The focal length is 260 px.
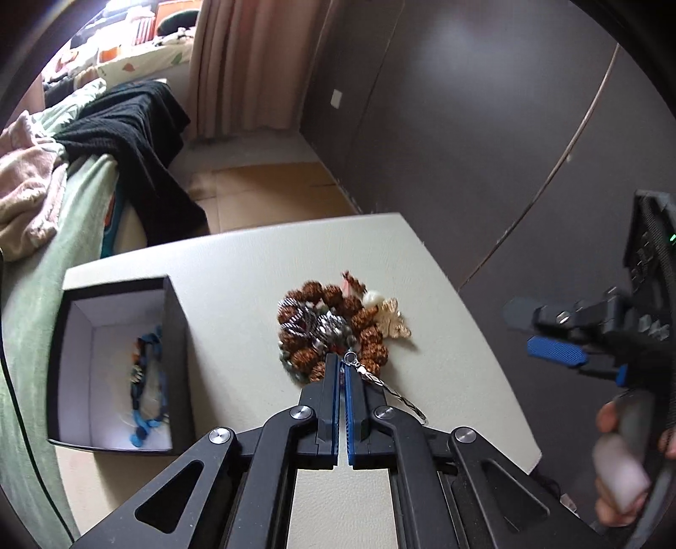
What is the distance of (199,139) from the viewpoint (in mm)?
1125

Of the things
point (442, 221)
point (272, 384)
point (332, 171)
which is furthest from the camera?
point (332, 171)

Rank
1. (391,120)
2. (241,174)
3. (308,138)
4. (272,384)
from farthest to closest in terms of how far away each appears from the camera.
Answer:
(308,138) > (241,174) > (391,120) > (272,384)

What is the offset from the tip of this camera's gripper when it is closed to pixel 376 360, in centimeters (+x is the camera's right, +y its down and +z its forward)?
(2.7, 1.5, 5.8)

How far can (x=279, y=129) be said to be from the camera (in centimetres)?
134.0

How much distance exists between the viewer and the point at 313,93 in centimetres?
114.2

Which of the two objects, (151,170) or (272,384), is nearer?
(272,384)

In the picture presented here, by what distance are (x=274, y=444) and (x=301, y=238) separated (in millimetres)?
231

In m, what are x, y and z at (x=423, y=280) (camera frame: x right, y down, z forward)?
(0.091, -0.014, 0.275)

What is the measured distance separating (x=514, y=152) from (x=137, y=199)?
886 millimetres

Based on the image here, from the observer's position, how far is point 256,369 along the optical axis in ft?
0.601

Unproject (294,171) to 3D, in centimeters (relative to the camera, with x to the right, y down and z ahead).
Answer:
(-21.7, -58.2, 112.8)

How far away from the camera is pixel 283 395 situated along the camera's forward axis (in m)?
0.177

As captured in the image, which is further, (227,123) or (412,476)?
(227,123)

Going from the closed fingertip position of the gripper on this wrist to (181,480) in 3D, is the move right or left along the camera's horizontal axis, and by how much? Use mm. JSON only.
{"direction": "left", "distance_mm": 42}

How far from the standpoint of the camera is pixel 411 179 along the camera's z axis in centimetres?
73.3

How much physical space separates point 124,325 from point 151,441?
0.328 feet

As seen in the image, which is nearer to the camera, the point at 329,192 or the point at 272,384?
the point at 272,384

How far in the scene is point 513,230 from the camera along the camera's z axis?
479 mm

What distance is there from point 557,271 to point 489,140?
33.7 centimetres

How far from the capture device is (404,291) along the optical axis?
260mm

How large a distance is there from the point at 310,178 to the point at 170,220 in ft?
2.254

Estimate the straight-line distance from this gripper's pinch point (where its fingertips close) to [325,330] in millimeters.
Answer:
66

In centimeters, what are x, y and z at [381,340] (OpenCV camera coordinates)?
(3.3, 3.7, 20.4)

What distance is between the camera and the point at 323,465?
0.068m

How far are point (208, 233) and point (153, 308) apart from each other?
2.417 feet

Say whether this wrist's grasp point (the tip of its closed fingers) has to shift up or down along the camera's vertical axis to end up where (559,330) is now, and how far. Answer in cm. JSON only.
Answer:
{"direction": "up", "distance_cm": 1.7}
